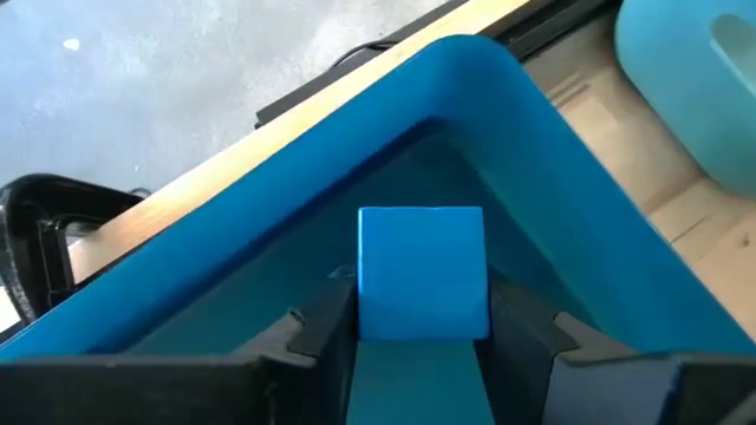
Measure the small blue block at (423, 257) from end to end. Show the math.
Real size: about 2.9 cm
Opposite edges: (423, 208), (423, 338)
Size in the image = 338 - 208 = 130 px
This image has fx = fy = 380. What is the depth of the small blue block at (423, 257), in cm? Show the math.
Depth = focal length * real size / size in the image = 380 * 2.9 / 130 = 8.5 cm
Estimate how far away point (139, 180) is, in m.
1.051
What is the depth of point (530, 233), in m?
0.177
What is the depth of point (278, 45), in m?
1.097
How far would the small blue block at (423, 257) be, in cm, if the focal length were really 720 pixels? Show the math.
Depth = focal length * real size / size in the image = 720 * 2.9 / 130 = 16.1 cm
